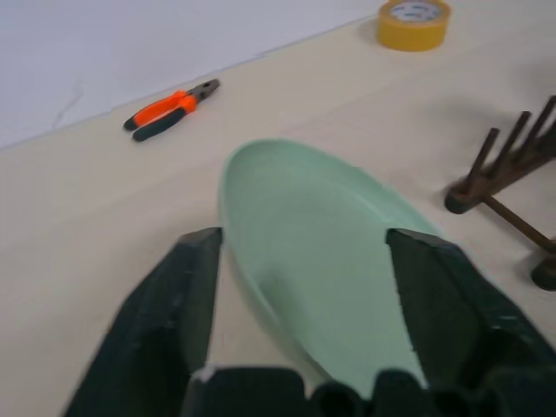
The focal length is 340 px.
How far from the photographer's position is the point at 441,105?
41.6 cm

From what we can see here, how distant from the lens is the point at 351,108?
432mm

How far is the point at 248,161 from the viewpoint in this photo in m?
0.202

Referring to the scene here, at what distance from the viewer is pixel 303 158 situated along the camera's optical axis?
0.241 meters

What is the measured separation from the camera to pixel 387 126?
1.320 feet

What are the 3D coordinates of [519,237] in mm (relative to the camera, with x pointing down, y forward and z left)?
(24, 298, -212)

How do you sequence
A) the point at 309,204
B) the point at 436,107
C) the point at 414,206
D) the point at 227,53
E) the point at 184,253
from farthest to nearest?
the point at 227,53 > the point at 436,107 > the point at 414,206 > the point at 309,204 > the point at 184,253

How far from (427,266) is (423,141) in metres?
0.336

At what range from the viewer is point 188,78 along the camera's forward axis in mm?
516

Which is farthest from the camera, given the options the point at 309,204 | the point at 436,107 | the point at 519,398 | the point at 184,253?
the point at 436,107

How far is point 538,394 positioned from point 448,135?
0.380 meters

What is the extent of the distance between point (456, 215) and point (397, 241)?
0.815ft

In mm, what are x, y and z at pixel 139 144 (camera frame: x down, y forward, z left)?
(-83, 431, 176)

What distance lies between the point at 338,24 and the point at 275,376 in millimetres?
622

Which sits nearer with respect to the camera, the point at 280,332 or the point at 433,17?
the point at 280,332

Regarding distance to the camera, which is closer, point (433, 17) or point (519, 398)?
point (519, 398)

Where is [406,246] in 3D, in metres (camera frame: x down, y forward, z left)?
(0.010, 0.098, -0.037)

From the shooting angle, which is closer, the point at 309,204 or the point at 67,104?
the point at 309,204

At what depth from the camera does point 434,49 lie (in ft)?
1.631

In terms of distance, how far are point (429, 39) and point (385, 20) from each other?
7.0 cm

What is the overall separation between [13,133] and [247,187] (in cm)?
42.8

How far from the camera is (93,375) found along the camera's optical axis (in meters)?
0.061

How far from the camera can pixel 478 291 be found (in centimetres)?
6.9
